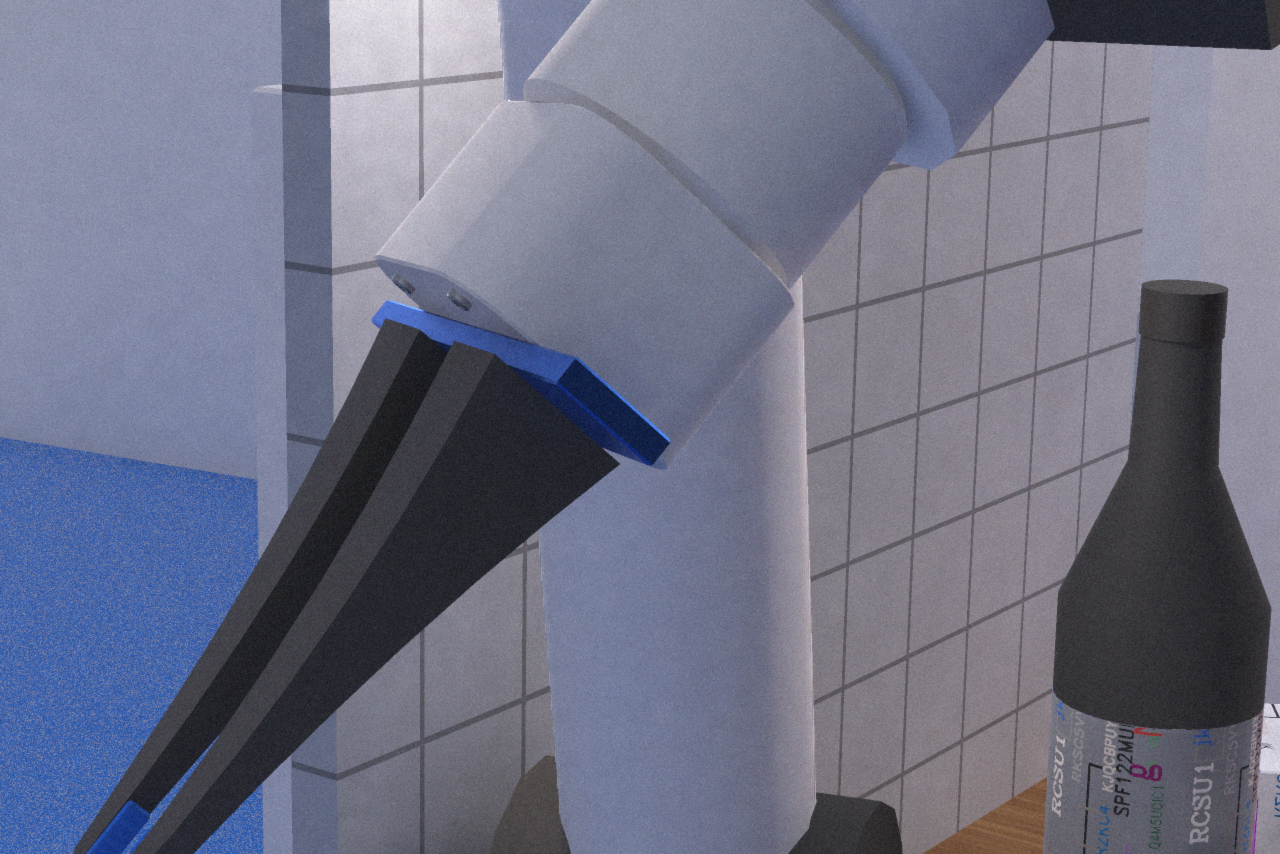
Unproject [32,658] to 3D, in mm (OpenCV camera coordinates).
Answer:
(-996, 380, 4218)

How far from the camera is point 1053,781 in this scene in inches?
37.04

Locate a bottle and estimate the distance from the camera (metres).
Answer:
(1162, 622), 0.896 metres

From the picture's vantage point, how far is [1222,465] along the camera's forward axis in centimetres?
287.3

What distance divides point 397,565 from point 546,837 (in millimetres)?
394

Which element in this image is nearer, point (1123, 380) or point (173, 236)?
point (1123, 380)

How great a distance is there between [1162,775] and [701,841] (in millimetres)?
199

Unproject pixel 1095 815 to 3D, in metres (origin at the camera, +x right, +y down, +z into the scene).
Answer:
(0.163, 0.139, 0.921)

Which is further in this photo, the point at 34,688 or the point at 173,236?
the point at 173,236

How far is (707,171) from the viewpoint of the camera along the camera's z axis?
465 millimetres

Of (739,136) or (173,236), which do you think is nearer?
(739,136)

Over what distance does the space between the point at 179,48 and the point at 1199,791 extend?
4.599m

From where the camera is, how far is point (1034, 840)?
1.196 metres

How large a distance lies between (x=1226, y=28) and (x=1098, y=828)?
0.488 metres

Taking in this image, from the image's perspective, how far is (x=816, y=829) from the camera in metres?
0.823

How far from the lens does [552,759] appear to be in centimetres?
87.6

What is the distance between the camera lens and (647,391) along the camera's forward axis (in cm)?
46.7

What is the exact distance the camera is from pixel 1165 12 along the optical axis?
0.485m
